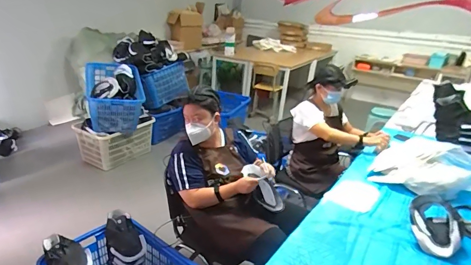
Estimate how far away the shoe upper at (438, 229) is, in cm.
141.0
